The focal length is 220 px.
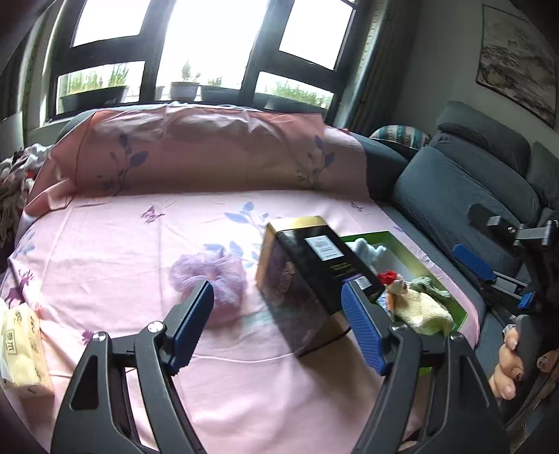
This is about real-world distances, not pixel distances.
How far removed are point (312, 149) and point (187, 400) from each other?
0.694 meters

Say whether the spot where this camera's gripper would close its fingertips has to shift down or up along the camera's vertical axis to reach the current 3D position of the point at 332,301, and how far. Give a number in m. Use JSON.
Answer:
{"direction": "down", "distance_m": 0.034}

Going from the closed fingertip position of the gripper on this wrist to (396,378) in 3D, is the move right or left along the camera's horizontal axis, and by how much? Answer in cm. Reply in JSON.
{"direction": "right", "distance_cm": 3.6}

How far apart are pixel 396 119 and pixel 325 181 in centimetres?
104.2

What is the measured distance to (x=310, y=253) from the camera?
240mm

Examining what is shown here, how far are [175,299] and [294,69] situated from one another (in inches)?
53.98

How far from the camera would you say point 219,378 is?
0.202m

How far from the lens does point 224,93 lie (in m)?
1.071

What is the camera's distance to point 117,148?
16.35 inches

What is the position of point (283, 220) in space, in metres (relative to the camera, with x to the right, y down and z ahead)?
(0.004, -0.010, 0.284)

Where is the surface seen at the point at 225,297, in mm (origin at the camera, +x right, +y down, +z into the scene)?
(-71, 89, 263)

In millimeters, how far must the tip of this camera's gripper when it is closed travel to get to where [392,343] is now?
78

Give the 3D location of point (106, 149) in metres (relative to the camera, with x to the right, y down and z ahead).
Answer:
(-0.460, -0.210, 0.400)

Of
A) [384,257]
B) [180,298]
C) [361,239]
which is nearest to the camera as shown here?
[180,298]

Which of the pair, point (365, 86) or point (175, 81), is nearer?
point (175, 81)

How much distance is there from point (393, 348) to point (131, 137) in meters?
0.632

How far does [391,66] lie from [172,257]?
5.155ft

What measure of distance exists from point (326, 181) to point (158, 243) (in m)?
0.555

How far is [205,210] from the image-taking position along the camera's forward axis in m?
0.464

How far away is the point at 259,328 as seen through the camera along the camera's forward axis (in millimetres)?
276

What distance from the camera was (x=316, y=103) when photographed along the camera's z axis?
4.484 feet

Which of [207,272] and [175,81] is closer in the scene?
[207,272]

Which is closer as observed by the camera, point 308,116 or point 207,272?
point 207,272

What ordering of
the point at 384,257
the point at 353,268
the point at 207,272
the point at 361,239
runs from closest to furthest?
the point at 353,268 < the point at 207,272 < the point at 361,239 < the point at 384,257

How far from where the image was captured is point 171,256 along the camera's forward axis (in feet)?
1.096

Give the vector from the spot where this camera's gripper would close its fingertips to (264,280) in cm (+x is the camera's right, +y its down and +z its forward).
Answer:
(-2.3, 4.1, 17.3)

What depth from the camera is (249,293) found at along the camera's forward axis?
321 millimetres
